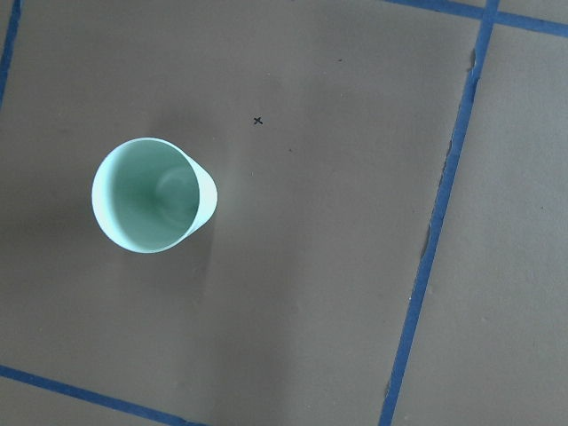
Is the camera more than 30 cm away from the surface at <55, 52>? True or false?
True.
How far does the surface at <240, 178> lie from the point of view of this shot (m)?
0.351 m.
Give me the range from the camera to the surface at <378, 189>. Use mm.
342 mm.
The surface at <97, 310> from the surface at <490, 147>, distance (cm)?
36.3 cm.
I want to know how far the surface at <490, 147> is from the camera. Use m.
0.334 m.
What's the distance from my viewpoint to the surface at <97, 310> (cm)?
36.4 cm.
